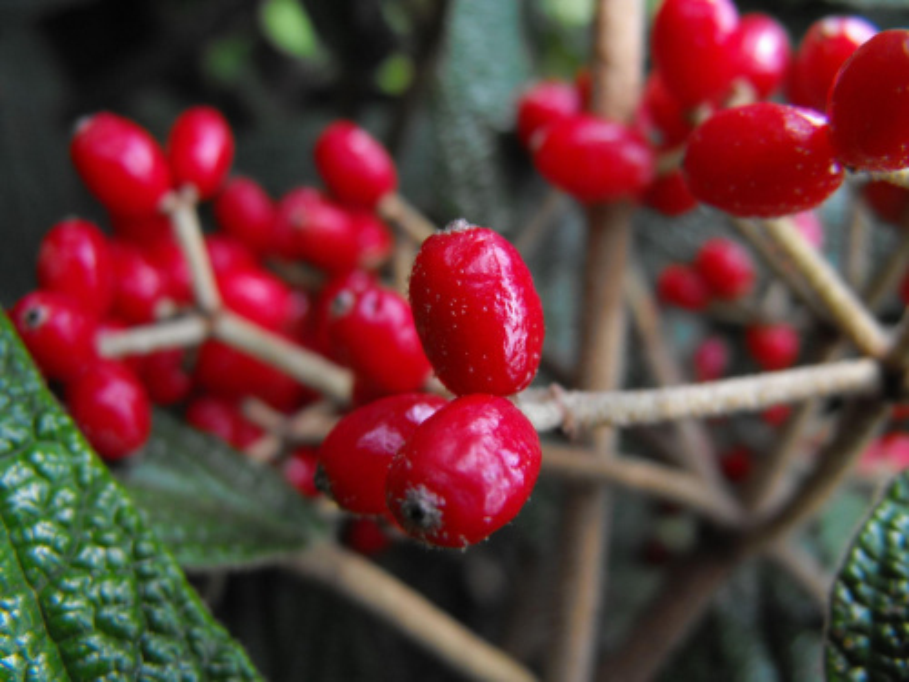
Question: What depth would a depth sensor at the camera report for the dark green leaf at (215, 501), in m?
Answer: 0.079

Question: Estimate depth: the thin twig at (700, 395). Report lengths in m.
Answer: 0.061

Question: What is the direct line distance between the bright red fruit at (477, 311) and the thin twig at (700, 395), in m?
Answer: 0.014

Question: what depth is the bright red fruit at (477, 311) at
Report lengths in m.
Answer: 0.054

Question: What's the distance to the point at (431, 273) from the camera position, in m?
Answer: 0.054

Question: Which lies at a shorter distance from the camera: the point at (766, 115) or the point at (497, 159)?
Answer: point at (766, 115)

